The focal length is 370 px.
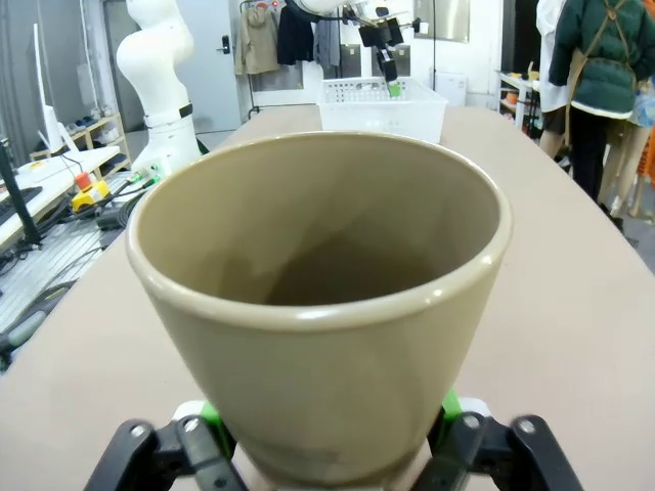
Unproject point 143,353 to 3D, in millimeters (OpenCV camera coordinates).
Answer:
(-138, 69, 245)

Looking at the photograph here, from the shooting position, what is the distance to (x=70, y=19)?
2.168 m

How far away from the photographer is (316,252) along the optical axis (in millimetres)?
130

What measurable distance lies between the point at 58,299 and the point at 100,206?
331 millimetres

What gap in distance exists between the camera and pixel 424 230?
112 millimetres

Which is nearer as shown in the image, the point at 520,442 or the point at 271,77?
the point at 520,442

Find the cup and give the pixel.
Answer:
(317, 307)

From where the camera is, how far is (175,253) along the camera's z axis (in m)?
0.091

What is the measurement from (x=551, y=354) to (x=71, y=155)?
4.435 ft

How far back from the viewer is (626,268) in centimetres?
28.6

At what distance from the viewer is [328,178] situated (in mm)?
117

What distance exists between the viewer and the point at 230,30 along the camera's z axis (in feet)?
10.142

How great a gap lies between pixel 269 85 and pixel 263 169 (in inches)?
158.82

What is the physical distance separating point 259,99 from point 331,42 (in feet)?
3.429

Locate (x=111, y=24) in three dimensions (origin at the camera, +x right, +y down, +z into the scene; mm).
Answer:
(-2681, -2889, 3303)

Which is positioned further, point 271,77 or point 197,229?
point 271,77

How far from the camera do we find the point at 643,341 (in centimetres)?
21.3

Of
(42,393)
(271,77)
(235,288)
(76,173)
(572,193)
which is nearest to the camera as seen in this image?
(235,288)
